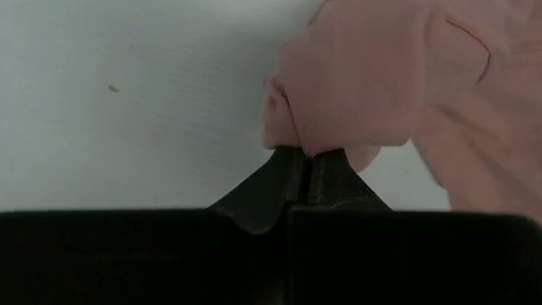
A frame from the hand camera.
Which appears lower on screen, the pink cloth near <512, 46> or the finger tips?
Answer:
the finger tips
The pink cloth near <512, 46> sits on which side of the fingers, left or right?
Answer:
right
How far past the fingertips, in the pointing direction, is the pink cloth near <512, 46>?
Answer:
95 mm
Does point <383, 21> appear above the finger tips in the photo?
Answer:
yes
